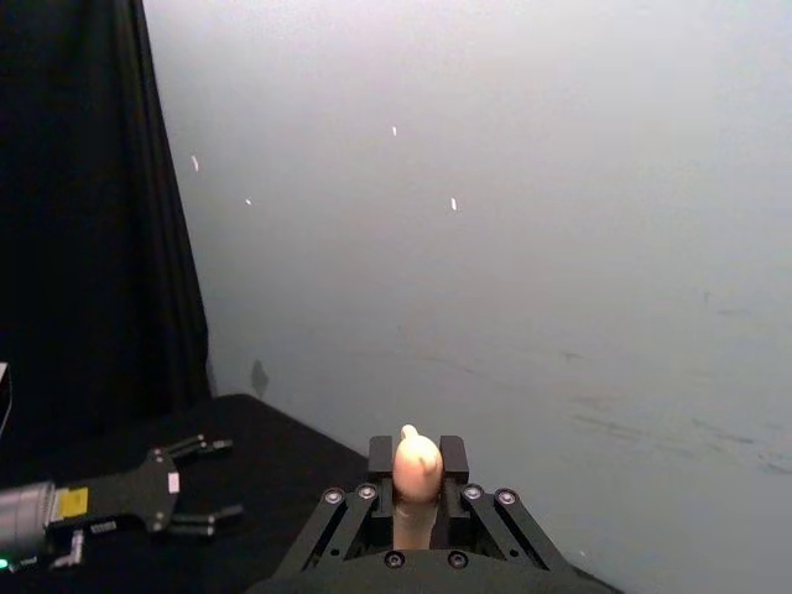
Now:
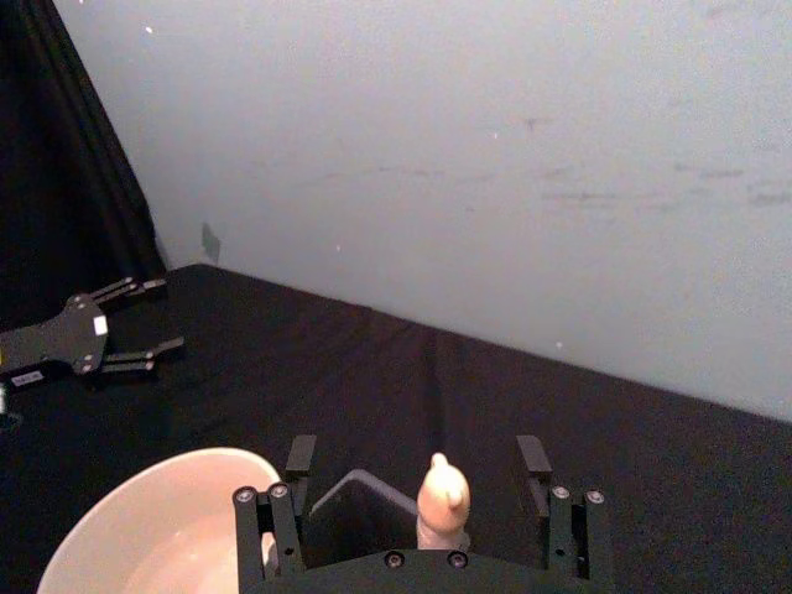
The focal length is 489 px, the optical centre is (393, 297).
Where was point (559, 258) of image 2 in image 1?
[587, 473]
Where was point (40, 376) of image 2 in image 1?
[114, 527]
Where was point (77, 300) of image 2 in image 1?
[156, 453]
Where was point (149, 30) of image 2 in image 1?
[248, 202]
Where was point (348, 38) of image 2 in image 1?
[419, 253]
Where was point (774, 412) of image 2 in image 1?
out of view
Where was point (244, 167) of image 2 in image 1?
[306, 325]
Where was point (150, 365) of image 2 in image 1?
[211, 530]
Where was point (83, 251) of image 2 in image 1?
[142, 366]
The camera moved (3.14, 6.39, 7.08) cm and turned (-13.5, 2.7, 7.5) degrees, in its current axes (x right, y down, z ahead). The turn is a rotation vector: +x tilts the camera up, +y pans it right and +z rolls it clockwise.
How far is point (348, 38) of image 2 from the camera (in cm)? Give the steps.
Same point in image 1: (419, 253)
Lens distortion: small
With the camera's turn undone = (419, 253) rotated by (13.5, -2.7, -7.5) degrees = (383, 131)
Shift in y = 131 - 38 = 93 px
Pixels from centre = 131 - 297 = -166 px
Depth = (focal length * move down - pixels from centre * move ahead) / shift = (489 * 6.39 - (-166) * 7.08) / 93 = (3124.71 - (-1175.28)) / 93 = 4299.99 / 93 = 46.2 cm
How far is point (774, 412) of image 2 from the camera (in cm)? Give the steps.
Same point in image 1: out of view, so can't triangulate
Depth by eye: about 36.1 cm
